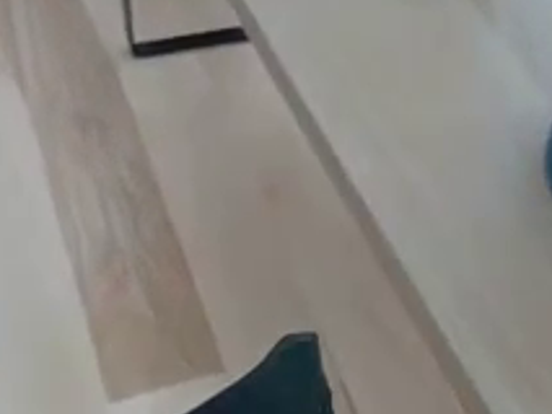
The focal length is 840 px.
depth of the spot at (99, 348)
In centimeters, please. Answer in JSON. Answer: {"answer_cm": 36.4}
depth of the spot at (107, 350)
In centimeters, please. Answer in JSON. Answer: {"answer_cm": 36.3}
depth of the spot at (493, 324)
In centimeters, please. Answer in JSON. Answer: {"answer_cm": 20.6}
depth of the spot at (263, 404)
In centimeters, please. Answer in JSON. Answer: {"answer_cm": 8.5}
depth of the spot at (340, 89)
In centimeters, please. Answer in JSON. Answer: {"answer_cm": 26.1}
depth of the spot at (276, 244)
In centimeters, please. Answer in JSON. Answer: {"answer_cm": 40.4}
